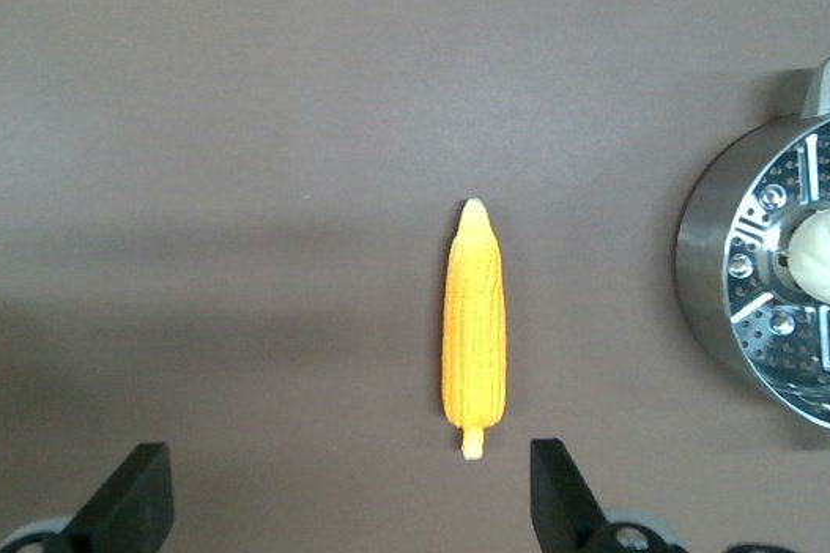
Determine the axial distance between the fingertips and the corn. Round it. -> Estimated 30 cm.
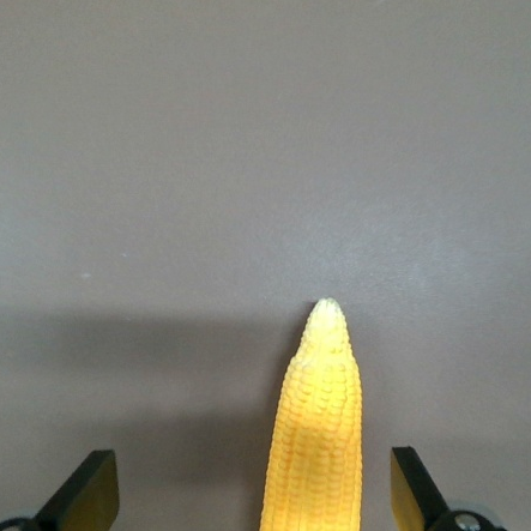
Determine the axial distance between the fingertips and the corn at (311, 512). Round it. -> Estimated 4 cm.
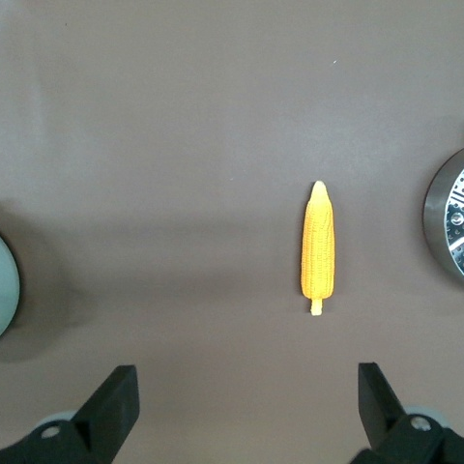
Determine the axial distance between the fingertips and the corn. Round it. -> Estimated 40 cm.
